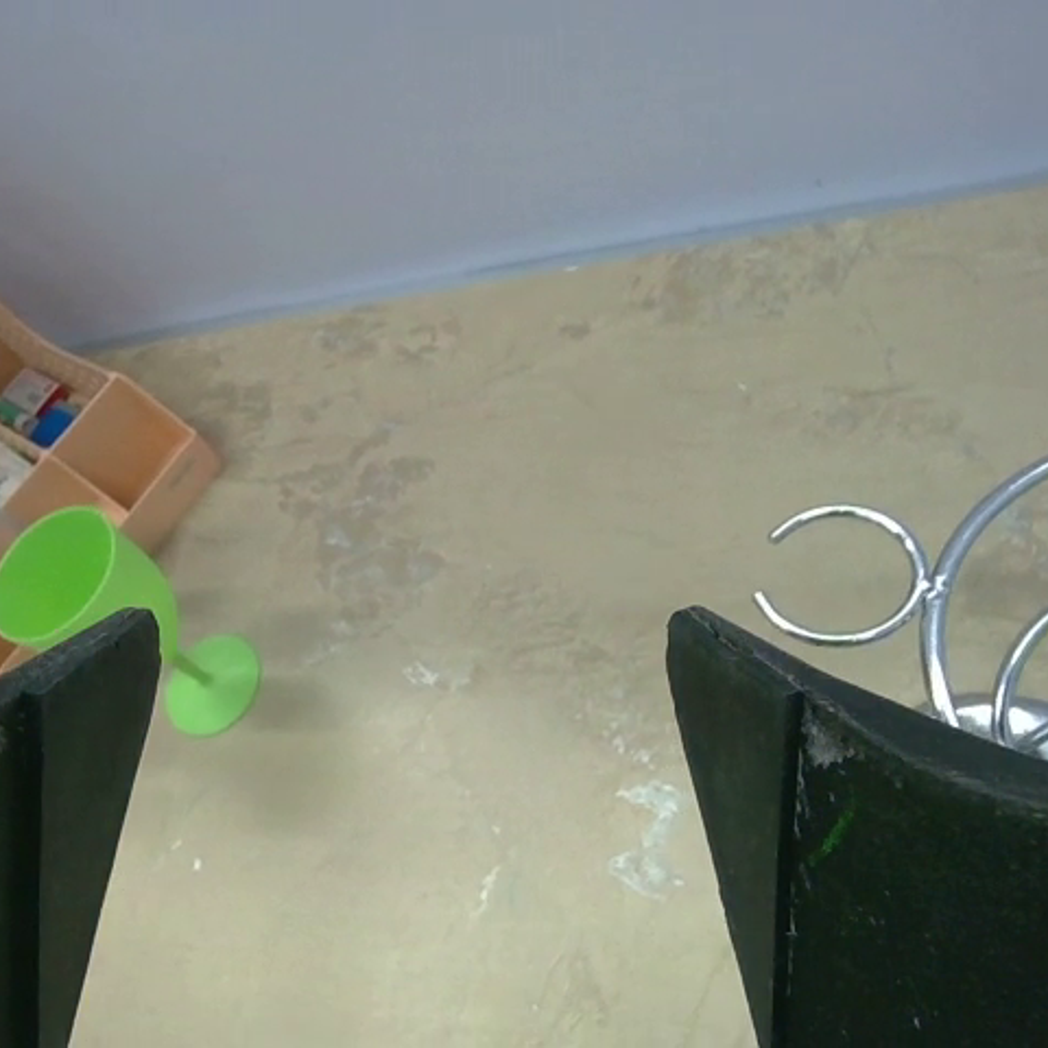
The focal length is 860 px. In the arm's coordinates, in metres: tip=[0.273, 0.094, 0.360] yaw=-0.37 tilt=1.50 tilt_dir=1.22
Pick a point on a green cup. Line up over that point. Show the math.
Green cup: pixel (70, 568)
Where the gripper would land: (668, 942)
Gap right in the image ≈ -0.296 m
Gap up in the image ≈ 0.202 m
Image right, in the arm's axes = (cos(yaw), sin(yaw)) = (cos(-0.37), sin(-0.37)) = (0.932, -0.362)
Image up, in the arm's axes = (-sin(yaw), cos(yaw)) = (0.362, 0.932)
Move = gap right · image right + gap up · image up = -0.296 · (0.932, -0.362) + 0.202 · (0.362, 0.932) = (-0.203, 0.295) m
Target = tip + move = (0.273, 0.094) + (-0.203, 0.295) = (0.070, 0.389) m
Length of the move = √((-0.203)² + 0.295²) = 0.358 m
Lined up already (within 0.02 m)? 0.358 ≥ 0.02, so no
